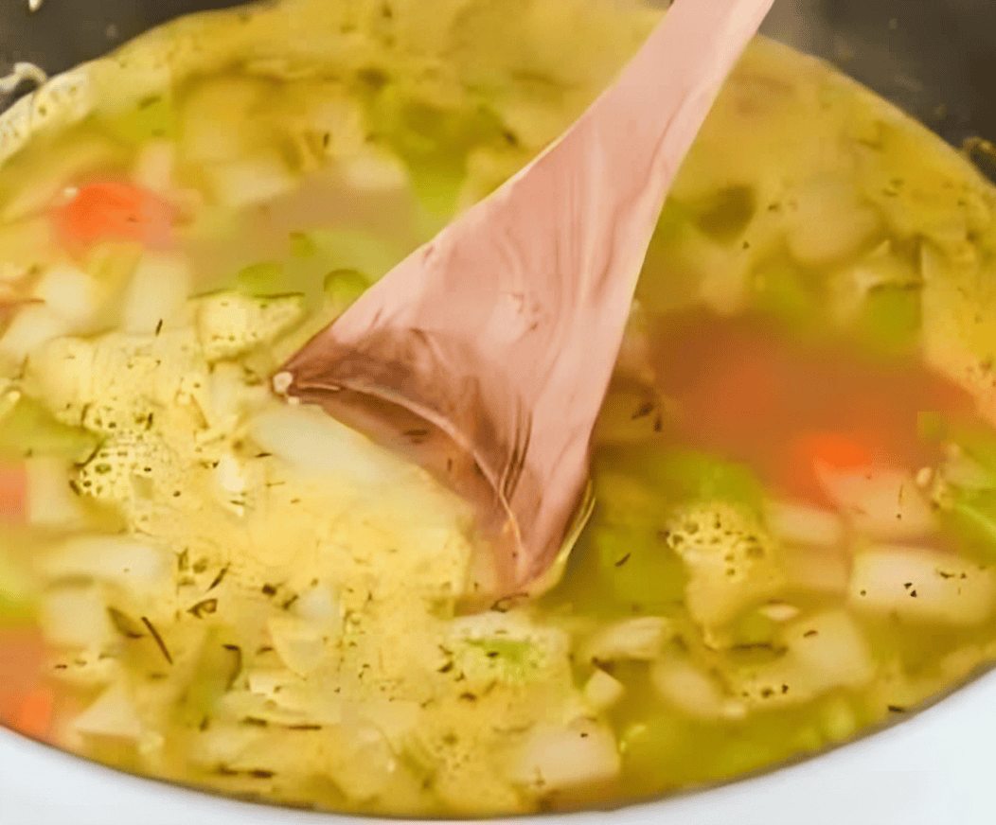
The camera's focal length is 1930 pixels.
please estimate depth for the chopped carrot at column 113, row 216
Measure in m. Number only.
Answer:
0.376
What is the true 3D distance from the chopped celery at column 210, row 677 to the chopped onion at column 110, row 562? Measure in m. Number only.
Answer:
0.029
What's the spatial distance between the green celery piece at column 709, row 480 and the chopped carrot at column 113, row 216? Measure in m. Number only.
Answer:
0.130
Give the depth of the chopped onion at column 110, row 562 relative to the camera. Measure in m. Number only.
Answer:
0.314
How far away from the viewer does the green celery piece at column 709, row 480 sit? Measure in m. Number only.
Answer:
0.331
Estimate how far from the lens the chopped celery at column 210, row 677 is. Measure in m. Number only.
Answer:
0.299
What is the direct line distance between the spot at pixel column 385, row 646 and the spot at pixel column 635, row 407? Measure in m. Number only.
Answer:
0.067
